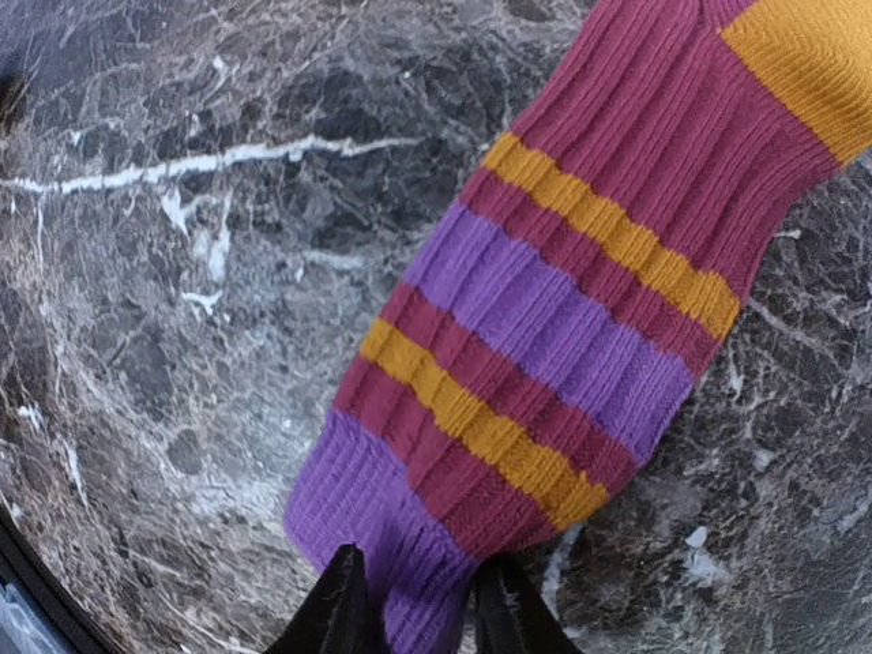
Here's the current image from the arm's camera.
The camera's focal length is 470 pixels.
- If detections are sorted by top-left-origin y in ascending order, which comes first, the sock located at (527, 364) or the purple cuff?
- the sock
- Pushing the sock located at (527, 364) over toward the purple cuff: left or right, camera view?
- left
